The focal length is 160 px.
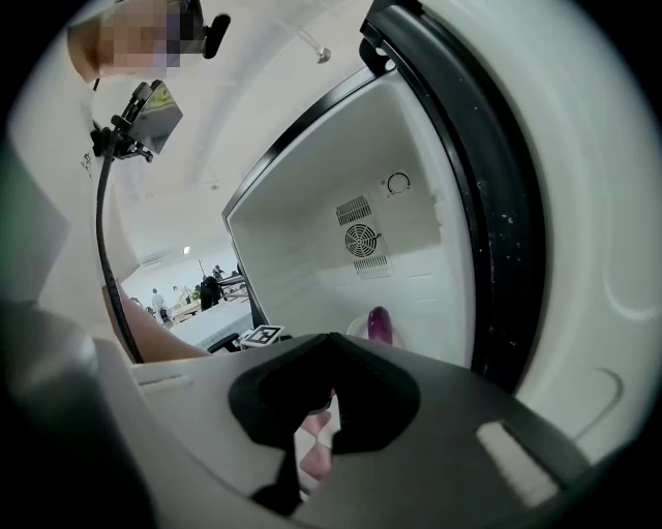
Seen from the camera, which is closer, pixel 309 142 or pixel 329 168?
pixel 309 142

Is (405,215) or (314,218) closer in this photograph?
(405,215)

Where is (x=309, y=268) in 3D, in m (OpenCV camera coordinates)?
(-0.067, 0.021, 0.475)

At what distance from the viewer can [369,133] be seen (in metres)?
0.17

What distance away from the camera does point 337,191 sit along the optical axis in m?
0.34

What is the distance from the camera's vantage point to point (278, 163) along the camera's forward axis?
0.19 metres

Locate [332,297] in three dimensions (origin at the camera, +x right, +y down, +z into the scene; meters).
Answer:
(0.002, 0.112, 0.480)

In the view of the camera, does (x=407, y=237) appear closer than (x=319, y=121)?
No

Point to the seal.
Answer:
[497, 208]

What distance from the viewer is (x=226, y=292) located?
7.307ft

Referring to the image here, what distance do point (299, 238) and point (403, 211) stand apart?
291mm

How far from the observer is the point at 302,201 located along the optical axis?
35.2cm

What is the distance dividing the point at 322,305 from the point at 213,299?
247.1cm

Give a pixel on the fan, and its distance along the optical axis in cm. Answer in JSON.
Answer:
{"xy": [361, 241], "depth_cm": 36.8}

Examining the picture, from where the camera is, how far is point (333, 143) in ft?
0.58

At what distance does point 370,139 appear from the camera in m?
0.18

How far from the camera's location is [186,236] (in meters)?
3.14

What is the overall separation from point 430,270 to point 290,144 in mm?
338

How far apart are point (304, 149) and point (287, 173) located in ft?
0.18
